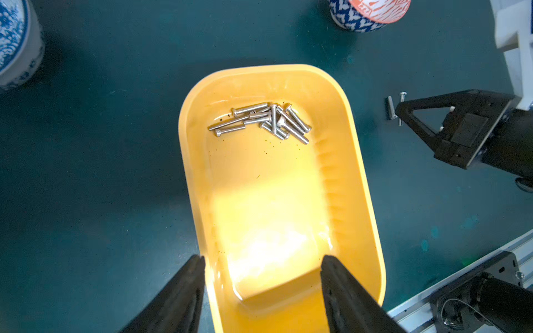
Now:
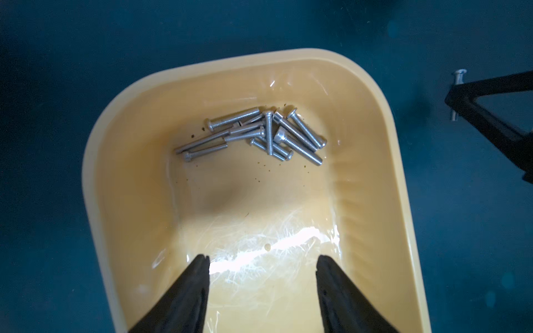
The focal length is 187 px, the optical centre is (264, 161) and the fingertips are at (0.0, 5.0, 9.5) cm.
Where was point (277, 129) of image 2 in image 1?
[279, 117]
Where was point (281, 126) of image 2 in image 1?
[282, 116]
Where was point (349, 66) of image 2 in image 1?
[326, 77]
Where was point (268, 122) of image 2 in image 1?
[273, 112]
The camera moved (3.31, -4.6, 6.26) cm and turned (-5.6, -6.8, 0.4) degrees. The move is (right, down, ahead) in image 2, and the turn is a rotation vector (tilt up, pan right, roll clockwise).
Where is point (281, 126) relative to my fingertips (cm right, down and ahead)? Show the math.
Same point in image 1: (282, 116)
Lens distortion: small
Corrected for the turn = (282, 116) rotated by (5.6, 6.8, -0.4) degrees = (305, 95)
Parallax in y = 95 - 126 = -31 px
Pixels from centre = 95 - 161 = -66 px
Depth = (focal length * move down - pixels from centre * move ahead) / parallax = (187 * (-4.6) - (-66) * 6.26) / (-31) = (-860.2 - (-413.16)) / (-31) = -447.04 / (-31) = 14.4 cm
Right of the camera ≈ 1.4 cm
Down from the camera ≈ -2.5 cm
Offset = (right, down, depth) - fingertips = (1.4, -2.5, 14.4) - (0.0, 5.0, 9.5) = (1.4, -7.5, 4.9) cm
Would the fingertips close on that exact spot? no
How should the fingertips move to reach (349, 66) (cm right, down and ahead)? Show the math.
Same point in image 1: (326, 77)
Lens distortion: small, but non-square pixels can throw off triangulation
Estimated depth ≈ 10.0 cm
Right of the camera ≈ 4.6 cm
Down from the camera ≈ -4.8 cm
Offset = (right, down, depth) - fingertips = (4.6, -4.8, 10.0) - (0.0, 5.0, 9.5) = (4.6, -9.8, 0.5) cm
Would the fingertips close on that exact spot? no
